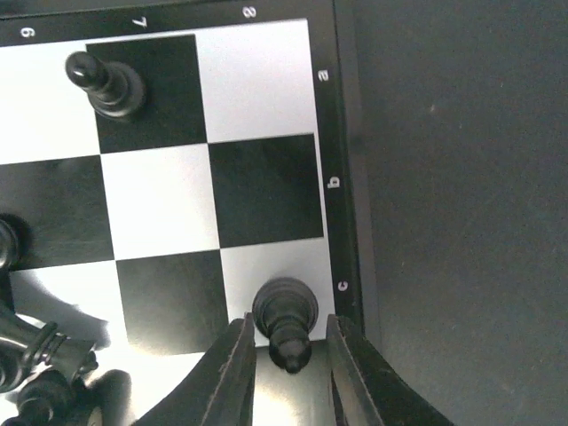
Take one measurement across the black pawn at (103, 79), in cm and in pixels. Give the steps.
Actual size ≈ 2.2 cm
Edge pixels: (76, 52), (137, 112)
Size in the image = √((137 − 76)² + (112 − 52)²) = 86 px
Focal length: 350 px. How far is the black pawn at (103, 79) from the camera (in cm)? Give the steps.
Distance from the camera = focal length × actual size ÷ size in the image = 350 × 2.2 ÷ 86 = 9.0 cm
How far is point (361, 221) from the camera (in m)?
0.106
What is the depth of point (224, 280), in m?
0.105
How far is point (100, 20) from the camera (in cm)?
9.8
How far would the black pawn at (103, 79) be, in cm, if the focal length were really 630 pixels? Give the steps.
Distance from the camera = focal length × actual size ÷ size in the image = 630 × 2.2 ÷ 86 = 16.1 cm
